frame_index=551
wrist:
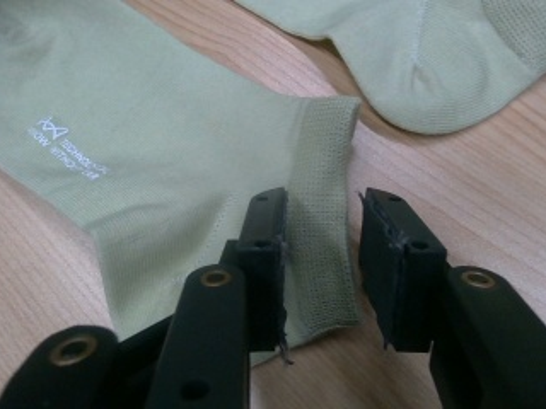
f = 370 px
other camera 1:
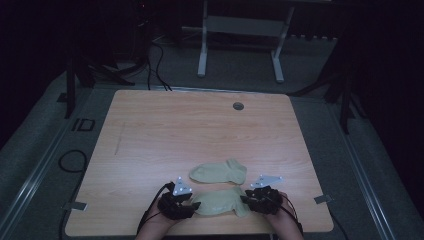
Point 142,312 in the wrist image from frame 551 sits 10 cm from the camera.
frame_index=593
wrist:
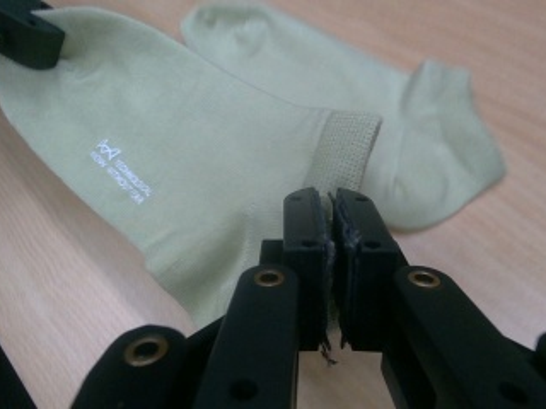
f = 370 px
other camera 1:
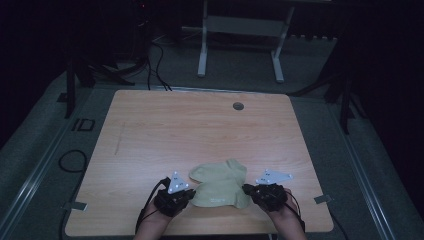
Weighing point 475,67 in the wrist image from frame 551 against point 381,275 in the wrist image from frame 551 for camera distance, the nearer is point 381,275 in the wrist image from frame 551.
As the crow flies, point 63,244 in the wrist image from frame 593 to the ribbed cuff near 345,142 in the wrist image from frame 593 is 15 cm.
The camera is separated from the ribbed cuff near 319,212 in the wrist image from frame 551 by 10 cm.
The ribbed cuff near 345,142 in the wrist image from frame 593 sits 11 cm from the camera.
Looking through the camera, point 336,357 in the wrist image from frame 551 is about 10 cm away.
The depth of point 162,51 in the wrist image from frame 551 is 15 cm.
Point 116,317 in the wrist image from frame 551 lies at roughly 10 cm from the camera.
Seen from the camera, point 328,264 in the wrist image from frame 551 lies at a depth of 9 cm.
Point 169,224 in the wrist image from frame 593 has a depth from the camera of 12 cm.
